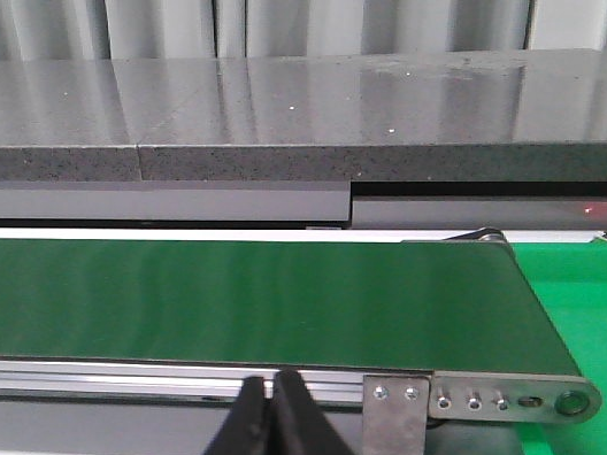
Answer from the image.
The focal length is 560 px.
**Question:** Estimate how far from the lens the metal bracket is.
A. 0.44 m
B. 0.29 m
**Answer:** B

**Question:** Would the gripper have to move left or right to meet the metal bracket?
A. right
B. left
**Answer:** A

